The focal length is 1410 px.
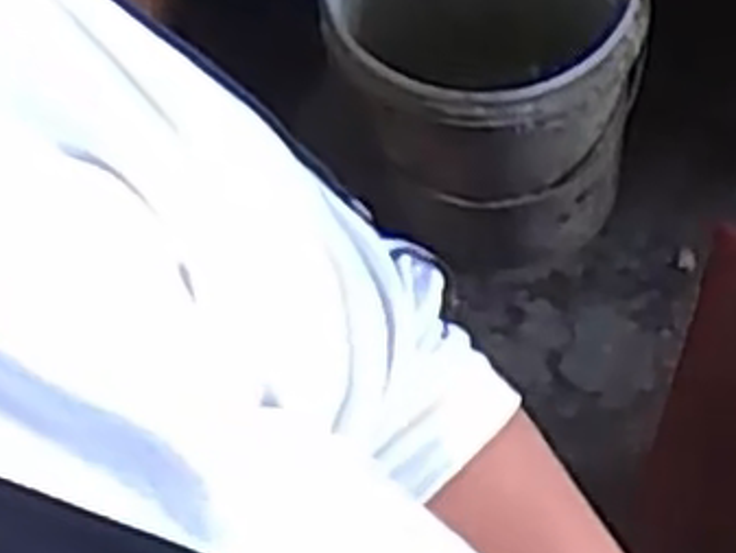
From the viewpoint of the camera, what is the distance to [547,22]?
1524 millimetres

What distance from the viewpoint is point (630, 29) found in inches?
52.02

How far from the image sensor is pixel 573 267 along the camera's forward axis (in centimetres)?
158.4

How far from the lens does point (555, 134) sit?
52.81 inches

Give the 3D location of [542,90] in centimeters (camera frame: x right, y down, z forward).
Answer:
(15.8, -16.8, 129.3)

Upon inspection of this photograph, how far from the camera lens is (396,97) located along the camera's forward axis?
1328 millimetres

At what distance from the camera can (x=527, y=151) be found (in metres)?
1.356

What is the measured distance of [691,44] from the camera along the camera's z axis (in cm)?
165.0

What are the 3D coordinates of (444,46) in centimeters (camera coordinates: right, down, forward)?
(8.5, -24.4, 155.3)

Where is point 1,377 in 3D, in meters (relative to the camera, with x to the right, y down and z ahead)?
(-0.058, 0.017, 0.252)

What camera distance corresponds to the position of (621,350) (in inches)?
61.53

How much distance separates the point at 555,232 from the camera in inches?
61.45
